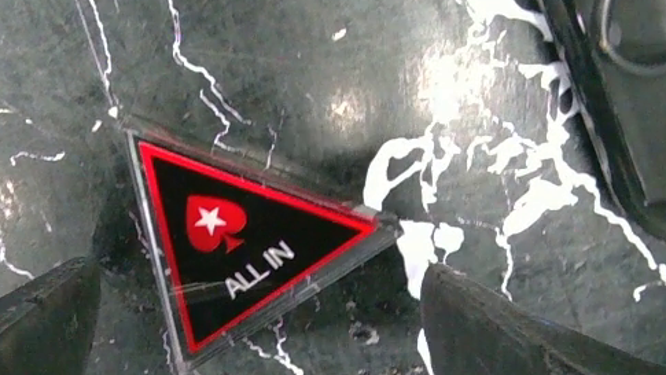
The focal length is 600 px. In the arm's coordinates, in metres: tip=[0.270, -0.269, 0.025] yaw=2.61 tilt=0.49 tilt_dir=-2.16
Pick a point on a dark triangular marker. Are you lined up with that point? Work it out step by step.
Dark triangular marker: pixel (250, 239)
Where the gripper would land: (257, 275)
Gap right in the picture ≈ -0.002 m
Gap up in the picture ≈ 0.011 m
Picture right, in the arm's axes = (cos(yaw), sin(yaw)) = (cos(2.61), sin(2.61)) = (-0.862, 0.507)
Picture up, in the arm's axes = (-sin(yaw), cos(yaw)) = (-0.507, -0.862)
Move = gap right × picture right + gap up × picture up = -0.002 × (-0.862, 0.507) + 0.011 × (-0.507, -0.862) = (-0.004, -0.010) m
Target = tip + move = (0.270, -0.269) + (-0.004, -0.010) = (0.266, -0.279) m
Length of the move = √((-0.004)² + (-0.010)²) = 0.011 m
Lined up (within 0.02 m)? 0.011 < 0.02, so yes
